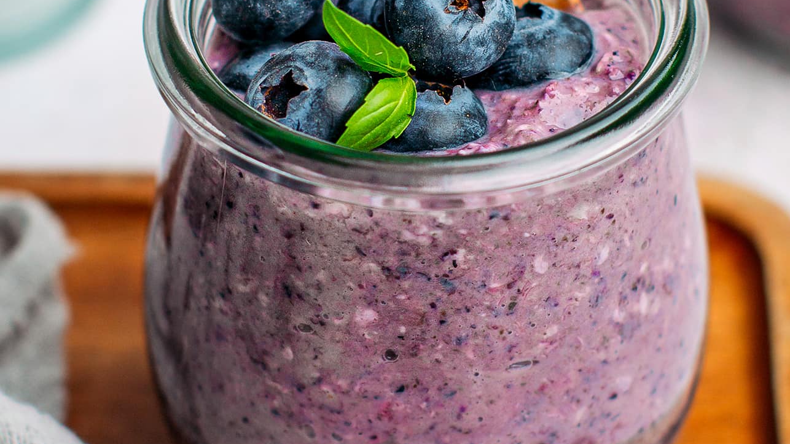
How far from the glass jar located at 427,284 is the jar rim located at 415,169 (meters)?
0.016 m
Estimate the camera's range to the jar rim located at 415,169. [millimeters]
240 mm
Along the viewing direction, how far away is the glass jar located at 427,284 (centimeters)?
25.0 cm
